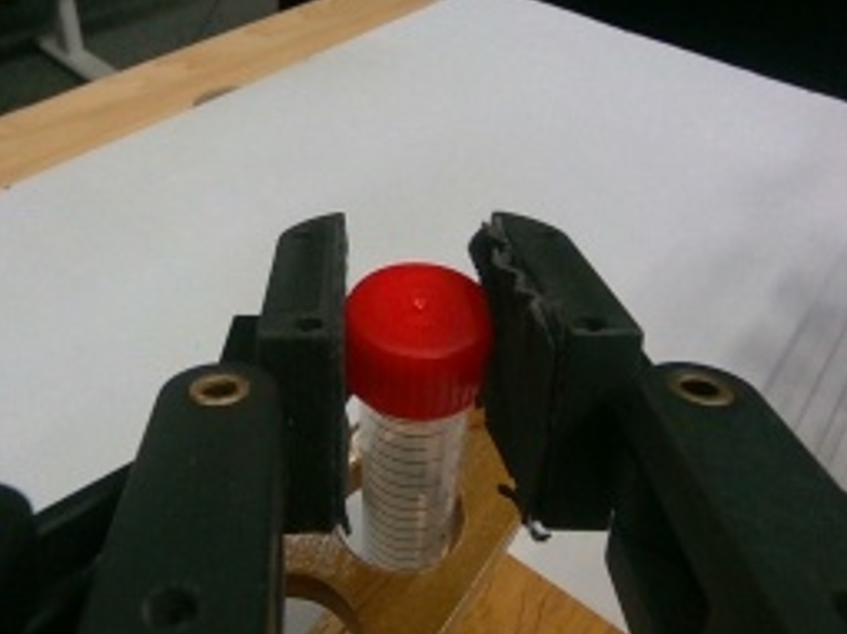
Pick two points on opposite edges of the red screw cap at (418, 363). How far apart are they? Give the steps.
Real size ≈ 2.0 cm
Endpoints: (418, 263), (418, 419)
Size in pixels = 419 - 263 = 156 px
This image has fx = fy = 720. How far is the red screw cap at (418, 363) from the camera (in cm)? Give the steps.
Distance = focal length × real size / size in pixels = 720 × 2.0 / 156 = 9.2 cm
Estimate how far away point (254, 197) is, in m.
0.340
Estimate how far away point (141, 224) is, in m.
0.319
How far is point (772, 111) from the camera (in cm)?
43.0
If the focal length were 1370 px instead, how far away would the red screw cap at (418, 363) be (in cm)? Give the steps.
Distance = focal length × real size / size in pixels = 1370 × 2.0 / 156 = 17.6 cm
